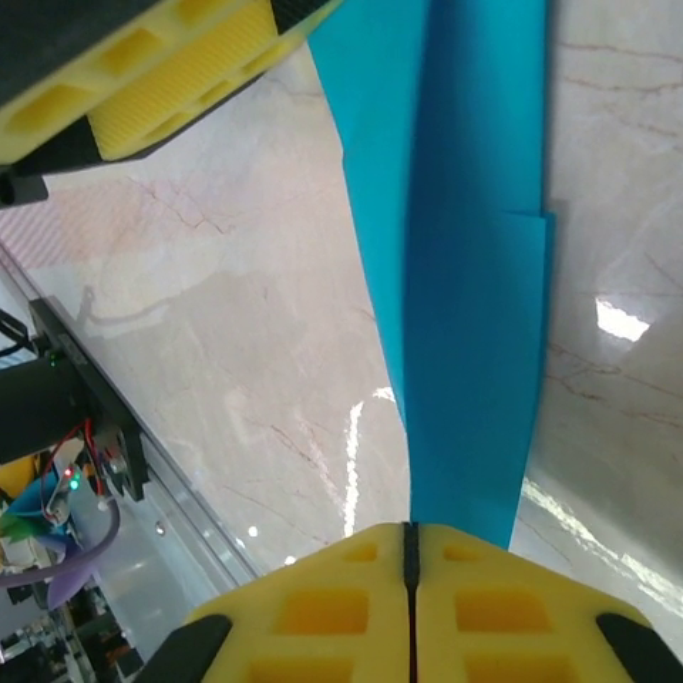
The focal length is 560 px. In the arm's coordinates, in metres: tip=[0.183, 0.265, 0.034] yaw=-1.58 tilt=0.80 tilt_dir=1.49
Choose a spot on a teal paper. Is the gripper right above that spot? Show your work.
Teal paper: pixel (433, 84)
Where the gripper would land: (506, 485)
Error right in the image ~ -0.019 m
Error up in the image ~ 0.072 m
Image right, in the arm's axes = (cos(yaw), sin(yaw)) = (cos(-1.58), sin(-1.58)) = (-0.009, -1.000)
Image up, in the arm's axes = (-sin(yaw), cos(yaw)) = (1.000, -0.009)
Move = error right * image right + error up * image up = -0.019 * (-0.009, -1.000) + 0.072 * (1.000, -0.009) = (0.072, 0.018) m
New position = tip + move = (0.183, 0.265) + (0.072, 0.018) = (0.255, 0.283) m
Distance to move = sqrt(0.072**2 + 0.018**2) = 0.074 m
Lined up (within 0.02 m)? 0.074 >= 0.02, so no
